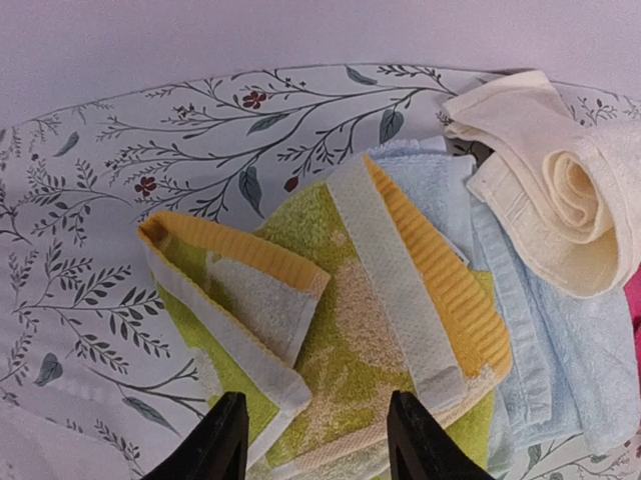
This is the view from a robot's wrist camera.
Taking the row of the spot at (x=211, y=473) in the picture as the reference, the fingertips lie above it.
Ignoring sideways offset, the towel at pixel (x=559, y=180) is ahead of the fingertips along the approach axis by 77 mm.
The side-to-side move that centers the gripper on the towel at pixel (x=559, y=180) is 121 mm to the right.
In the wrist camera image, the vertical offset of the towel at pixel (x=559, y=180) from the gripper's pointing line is 51 mm up.
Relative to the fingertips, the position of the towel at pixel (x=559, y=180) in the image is higher.
